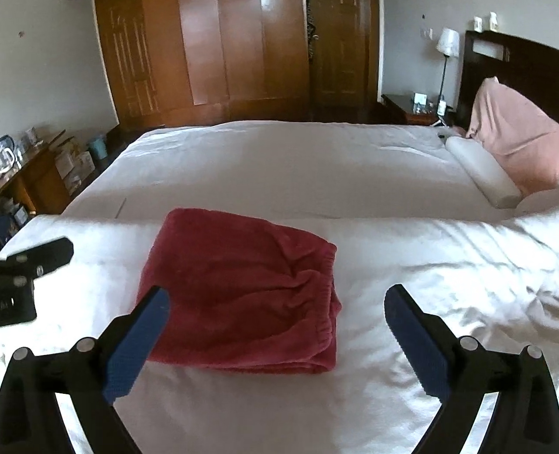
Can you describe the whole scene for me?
This is a bedroom seen over a bed with rumpled white bedding, with a folded dark red piece of fabric lying on it. Pillows and a lamp are at the right, and brown wooden furniture and doors are at the back. A cluttered surface is on the left, and the gripper's fingers show at the bottom.
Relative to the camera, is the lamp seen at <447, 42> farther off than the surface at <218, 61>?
no
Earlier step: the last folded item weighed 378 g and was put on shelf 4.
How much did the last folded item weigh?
378 g
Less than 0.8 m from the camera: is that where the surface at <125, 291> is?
yes
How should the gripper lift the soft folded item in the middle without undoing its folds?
Grip all the layers together, lift slowly
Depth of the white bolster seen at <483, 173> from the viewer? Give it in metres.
around 0.87 m
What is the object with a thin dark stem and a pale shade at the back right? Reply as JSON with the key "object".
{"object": "lamp"}
